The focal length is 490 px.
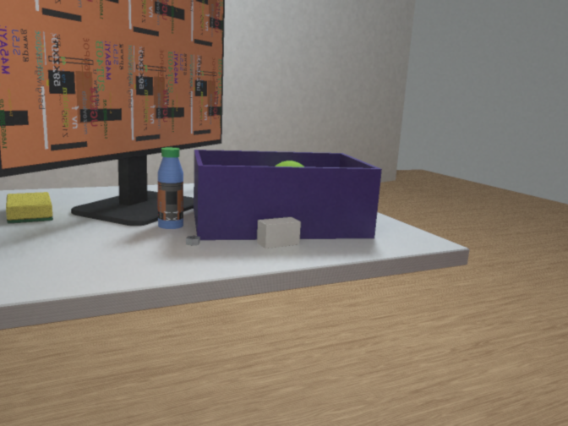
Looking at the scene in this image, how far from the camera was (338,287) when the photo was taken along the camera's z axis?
8.607 ft

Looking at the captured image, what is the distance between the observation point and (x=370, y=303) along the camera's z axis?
2.456 meters

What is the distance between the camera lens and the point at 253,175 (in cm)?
76.5

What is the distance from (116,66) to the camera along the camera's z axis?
32.54 inches

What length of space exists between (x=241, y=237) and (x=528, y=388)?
5.001 ft

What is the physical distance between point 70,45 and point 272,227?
415mm

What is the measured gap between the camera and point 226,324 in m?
2.138

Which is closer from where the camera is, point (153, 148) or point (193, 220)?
point (193, 220)

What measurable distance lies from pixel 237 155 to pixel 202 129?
201 mm

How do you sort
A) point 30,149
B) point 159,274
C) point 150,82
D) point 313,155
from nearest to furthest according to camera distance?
point 159,274 → point 30,149 → point 150,82 → point 313,155

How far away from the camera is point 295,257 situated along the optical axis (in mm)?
719

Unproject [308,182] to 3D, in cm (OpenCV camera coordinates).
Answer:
(3.9, -4.8, 78.6)

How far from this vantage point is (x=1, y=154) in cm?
65.2

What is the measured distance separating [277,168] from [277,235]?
106 millimetres

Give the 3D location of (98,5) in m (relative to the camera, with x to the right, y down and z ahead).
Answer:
(-0.298, -0.333, 0.771)

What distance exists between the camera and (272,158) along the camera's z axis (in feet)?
3.152

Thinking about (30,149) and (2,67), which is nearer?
(2,67)
